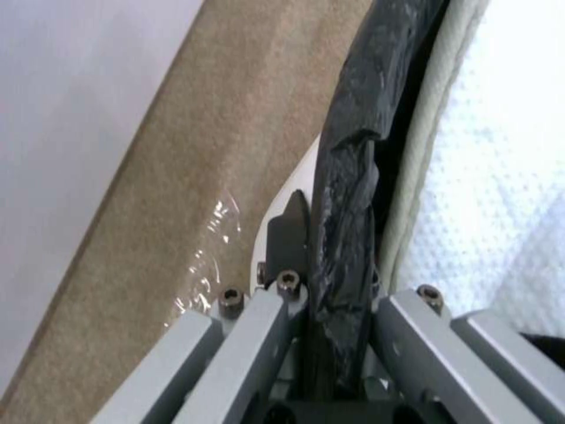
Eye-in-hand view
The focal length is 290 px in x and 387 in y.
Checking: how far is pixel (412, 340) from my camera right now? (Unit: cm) 8 centimeters.
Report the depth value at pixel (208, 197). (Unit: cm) 43 centimeters.
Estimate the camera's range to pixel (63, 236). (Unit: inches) 14 inches.
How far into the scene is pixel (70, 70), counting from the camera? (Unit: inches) 13 inches.
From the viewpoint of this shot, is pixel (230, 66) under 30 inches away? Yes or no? Yes.
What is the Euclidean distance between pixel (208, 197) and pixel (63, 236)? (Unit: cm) 18 centimeters.
